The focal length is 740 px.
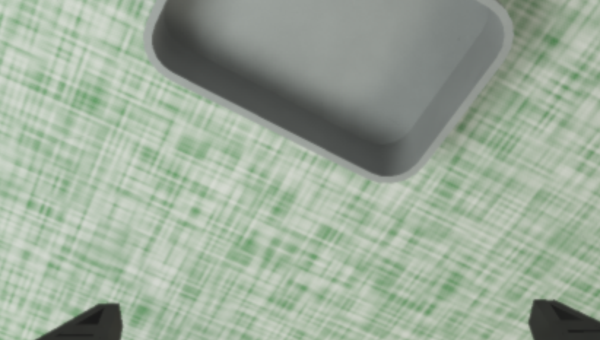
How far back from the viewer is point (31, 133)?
1.235ft

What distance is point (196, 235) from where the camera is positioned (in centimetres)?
40.7

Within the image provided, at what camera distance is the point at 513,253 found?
0.411 metres

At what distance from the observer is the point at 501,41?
317mm

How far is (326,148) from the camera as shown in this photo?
1.122 feet

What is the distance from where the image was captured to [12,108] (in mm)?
370

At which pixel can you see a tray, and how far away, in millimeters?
(324,22), 344 millimeters

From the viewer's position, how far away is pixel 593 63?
35.6 centimetres

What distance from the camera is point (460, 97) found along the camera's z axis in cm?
33.3
